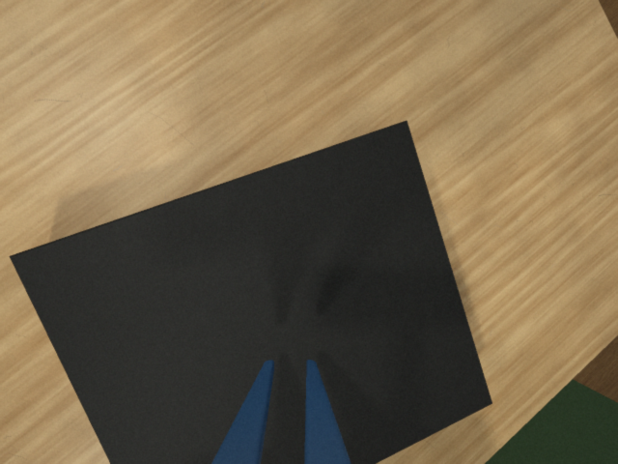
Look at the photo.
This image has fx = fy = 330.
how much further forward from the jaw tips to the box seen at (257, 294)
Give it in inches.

0.8

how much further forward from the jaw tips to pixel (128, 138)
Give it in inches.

2.2

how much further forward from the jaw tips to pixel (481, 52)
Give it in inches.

4.2

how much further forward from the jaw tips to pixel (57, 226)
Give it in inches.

1.5

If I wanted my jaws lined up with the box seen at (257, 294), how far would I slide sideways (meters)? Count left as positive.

0.016

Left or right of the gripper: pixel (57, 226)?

left

